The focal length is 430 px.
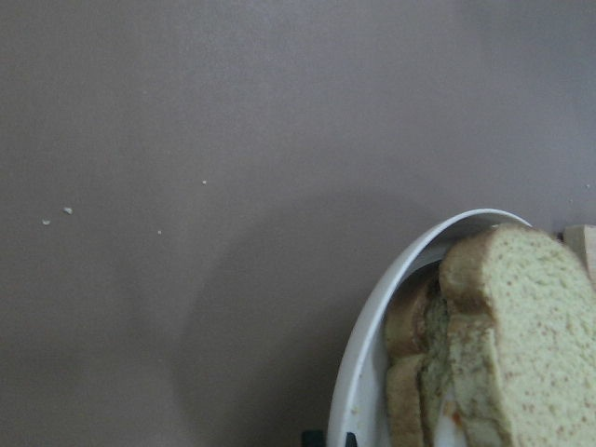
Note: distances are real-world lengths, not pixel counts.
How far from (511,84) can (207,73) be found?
0.220 meters

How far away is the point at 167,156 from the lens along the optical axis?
0.615ft

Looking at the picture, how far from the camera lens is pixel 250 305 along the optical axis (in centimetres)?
19.3

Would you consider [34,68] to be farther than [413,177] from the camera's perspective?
No

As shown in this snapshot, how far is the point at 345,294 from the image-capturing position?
0.215 metres

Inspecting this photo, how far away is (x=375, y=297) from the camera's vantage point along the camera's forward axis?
163 mm

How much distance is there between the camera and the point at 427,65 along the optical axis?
10.62 inches

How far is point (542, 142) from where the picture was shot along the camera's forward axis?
309mm

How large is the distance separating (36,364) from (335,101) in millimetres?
181

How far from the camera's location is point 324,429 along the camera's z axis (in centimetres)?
19.7

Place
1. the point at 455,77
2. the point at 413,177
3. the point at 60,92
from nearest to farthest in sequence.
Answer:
the point at 60,92 → the point at 413,177 → the point at 455,77

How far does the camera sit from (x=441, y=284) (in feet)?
0.527

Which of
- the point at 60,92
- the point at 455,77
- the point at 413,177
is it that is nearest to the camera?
the point at 60,92

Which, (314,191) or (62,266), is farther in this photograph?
(314,191)

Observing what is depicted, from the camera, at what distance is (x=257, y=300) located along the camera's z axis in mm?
194

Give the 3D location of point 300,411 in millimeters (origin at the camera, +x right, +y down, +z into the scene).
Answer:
(1, 83, 194)

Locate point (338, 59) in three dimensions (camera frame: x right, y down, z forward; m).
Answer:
(0.022, -0.092, 0.239)

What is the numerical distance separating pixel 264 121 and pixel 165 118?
4.7 centimetres

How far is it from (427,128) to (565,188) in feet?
0.426

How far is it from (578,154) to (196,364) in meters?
0.315

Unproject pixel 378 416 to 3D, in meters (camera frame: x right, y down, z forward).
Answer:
(0.031, 0.074, 0.168)

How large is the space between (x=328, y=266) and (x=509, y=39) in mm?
231

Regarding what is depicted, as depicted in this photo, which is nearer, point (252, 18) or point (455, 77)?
point (252, 18)
